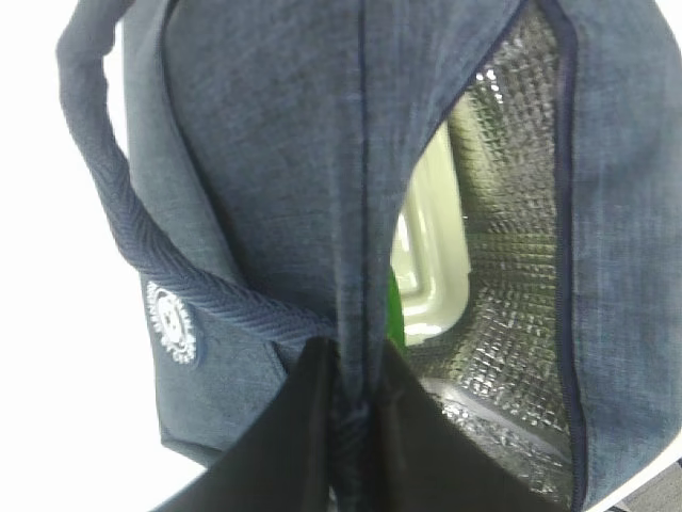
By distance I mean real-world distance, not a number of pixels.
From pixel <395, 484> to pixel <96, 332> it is 22 cm.
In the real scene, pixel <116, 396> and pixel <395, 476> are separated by 22 cm, point to point.
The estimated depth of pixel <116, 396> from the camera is 25 cm.
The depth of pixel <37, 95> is 23 cm.
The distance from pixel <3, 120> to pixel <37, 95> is 2 cm.
